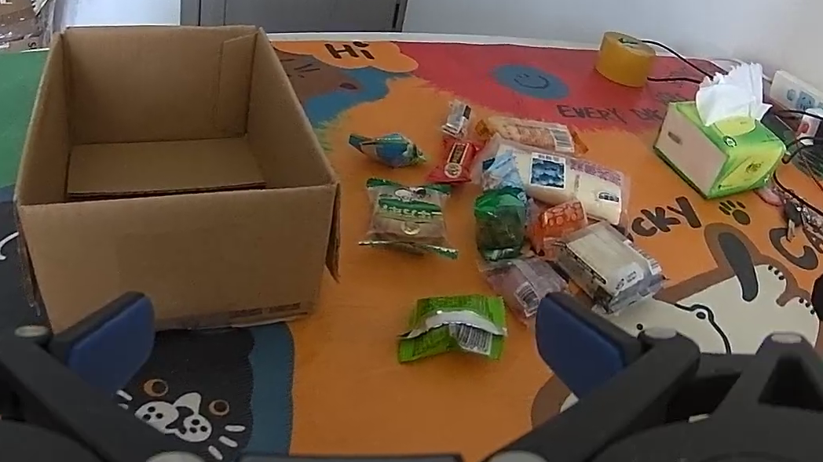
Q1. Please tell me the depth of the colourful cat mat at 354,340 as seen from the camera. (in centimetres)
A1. 31.8 centimetres

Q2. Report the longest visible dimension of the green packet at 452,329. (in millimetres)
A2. 57 millimetres

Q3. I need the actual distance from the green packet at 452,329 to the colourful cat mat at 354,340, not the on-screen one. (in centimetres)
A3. 5.6 centimetres

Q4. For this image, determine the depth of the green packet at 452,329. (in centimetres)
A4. 30.4 centimetres

